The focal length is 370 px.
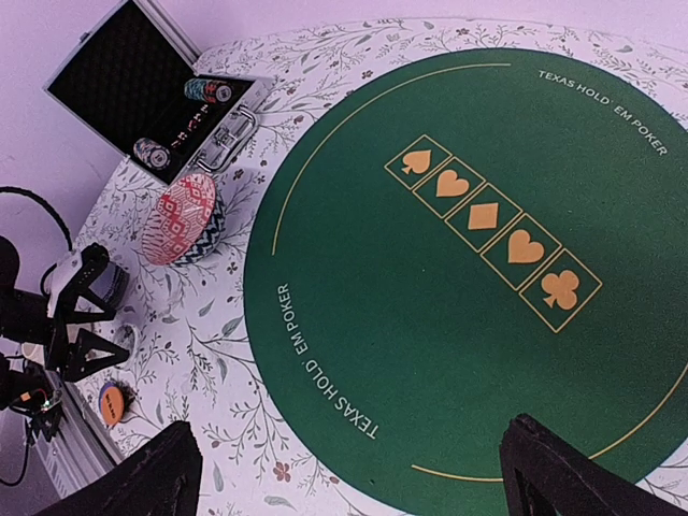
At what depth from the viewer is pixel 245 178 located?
1.444 ft

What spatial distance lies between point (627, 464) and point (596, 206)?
0.667ft

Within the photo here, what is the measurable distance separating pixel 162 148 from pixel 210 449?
44.6 cm

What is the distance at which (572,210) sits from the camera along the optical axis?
264 mm

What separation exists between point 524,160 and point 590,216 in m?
0.08

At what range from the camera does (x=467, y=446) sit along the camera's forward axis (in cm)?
22.6

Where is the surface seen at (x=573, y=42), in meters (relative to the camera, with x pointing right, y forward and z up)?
(0.278, 0.335, 0.261)

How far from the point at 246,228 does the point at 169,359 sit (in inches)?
6.85

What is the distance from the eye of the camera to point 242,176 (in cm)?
44.5

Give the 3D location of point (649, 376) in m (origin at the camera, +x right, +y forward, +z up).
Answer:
(0.217, 0.189, -0.086)

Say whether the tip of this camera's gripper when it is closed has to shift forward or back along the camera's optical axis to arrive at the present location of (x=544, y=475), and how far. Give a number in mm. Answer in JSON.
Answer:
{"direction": "back", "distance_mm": 23}

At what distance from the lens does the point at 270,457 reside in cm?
27.8

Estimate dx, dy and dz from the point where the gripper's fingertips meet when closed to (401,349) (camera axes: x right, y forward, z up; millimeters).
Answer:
(42, 183, -20)

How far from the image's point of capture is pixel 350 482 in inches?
9.62

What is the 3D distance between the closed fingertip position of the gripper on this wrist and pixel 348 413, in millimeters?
190

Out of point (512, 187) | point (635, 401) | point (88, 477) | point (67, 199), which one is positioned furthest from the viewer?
point (67, 199)

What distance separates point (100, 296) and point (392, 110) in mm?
457

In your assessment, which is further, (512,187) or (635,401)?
(512,187)

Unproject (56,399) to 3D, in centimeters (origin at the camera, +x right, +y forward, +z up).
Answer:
(-45.4, 42.0, -22.5)

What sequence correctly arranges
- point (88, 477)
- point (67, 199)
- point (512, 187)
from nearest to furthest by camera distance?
point (512, 187) < point (88, 477) < point (67, 199)

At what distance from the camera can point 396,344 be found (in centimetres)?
27.9

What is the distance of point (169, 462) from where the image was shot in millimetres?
78

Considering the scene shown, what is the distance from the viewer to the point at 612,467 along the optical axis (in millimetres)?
176

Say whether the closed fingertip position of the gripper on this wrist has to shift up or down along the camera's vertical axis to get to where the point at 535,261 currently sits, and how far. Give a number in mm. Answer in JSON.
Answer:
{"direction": "up", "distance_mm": 48}

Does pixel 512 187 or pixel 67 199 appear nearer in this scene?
pixel 512 187

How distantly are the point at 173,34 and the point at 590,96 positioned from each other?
835 mm

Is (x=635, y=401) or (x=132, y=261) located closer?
(x=635, y=401)
